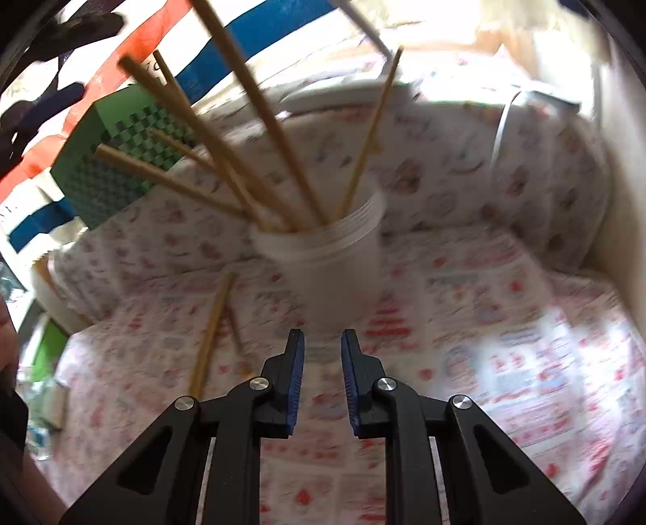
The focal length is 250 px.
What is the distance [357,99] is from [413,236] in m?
0.153

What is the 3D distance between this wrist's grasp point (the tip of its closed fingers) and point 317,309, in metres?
0.072

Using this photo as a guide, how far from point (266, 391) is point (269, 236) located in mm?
96

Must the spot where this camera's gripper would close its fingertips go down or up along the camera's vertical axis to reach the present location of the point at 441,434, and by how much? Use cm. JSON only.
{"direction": "down", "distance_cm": 1.7}

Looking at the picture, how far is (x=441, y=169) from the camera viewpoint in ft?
0.650

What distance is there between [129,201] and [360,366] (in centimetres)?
29.5

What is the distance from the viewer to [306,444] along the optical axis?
0.143 m

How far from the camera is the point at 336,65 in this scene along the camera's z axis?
22.4 cm

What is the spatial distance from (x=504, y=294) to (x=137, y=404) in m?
0.390

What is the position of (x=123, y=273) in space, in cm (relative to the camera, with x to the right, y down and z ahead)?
(-35.8, 0.1, 33.9)

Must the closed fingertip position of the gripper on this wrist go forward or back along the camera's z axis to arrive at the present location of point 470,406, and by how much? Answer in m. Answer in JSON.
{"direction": "back", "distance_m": 0.068}

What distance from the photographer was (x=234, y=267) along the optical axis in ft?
0.996

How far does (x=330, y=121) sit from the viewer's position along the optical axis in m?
0.179

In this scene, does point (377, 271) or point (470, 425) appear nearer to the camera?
point (470, 425)

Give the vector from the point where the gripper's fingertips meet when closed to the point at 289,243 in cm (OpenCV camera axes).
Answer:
(-2.1, -5.3, 1.2)

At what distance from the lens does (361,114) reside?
0.172 m

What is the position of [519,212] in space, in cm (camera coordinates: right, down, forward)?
(22.6, -6.9, 21.4)

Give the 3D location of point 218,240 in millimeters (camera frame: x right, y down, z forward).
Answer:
(-128, -40, 284)

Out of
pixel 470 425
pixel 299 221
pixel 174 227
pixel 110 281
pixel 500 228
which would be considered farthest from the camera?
pixel 110 281

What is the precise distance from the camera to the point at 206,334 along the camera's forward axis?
0.235 meters

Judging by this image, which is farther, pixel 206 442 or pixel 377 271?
pixel 377 271

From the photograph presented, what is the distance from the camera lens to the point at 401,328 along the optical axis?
189 millimetres

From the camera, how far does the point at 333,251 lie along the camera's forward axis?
14.2 centimetres

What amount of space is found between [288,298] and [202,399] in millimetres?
132

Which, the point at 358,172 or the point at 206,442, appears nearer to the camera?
the point at 206,442

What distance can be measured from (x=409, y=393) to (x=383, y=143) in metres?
0.192

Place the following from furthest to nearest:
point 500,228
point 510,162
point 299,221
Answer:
point 500,228
point 510,162
point 299,221
